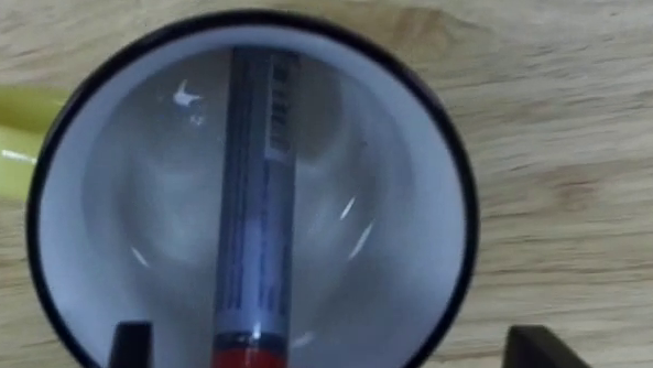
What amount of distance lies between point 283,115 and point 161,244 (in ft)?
0.21

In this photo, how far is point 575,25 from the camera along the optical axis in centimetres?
25.5

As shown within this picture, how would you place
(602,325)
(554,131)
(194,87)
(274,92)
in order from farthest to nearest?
(602,325), (554,131), (194,87), (274,92)

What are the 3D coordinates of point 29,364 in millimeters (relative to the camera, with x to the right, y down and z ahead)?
(-104, 63, 267)

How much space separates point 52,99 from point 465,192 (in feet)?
0.34

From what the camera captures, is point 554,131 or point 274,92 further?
point 554,131

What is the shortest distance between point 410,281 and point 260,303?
34 mm

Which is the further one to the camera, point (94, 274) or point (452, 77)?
point (452, 77)

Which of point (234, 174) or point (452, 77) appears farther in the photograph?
point (452, 77)

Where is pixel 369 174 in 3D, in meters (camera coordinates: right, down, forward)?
(0.011, -0.002, 0.230)

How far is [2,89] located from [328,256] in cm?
9.4

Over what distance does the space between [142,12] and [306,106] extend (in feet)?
0.18

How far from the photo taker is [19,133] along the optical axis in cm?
17.4

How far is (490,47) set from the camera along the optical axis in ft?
0.83

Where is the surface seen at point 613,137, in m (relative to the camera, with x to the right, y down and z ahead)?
(0.085, -0.013, 0.267)

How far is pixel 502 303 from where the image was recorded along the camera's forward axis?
0.28m

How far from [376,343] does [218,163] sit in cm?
8.4

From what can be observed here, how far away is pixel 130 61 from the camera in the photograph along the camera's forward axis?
157mm

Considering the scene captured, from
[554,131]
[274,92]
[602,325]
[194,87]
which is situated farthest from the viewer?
[602,325]

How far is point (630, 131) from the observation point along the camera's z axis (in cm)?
26.7

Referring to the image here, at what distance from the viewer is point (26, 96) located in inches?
7.75

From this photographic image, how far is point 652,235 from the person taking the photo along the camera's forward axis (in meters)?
0.28

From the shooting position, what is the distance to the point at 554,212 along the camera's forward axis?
272mm
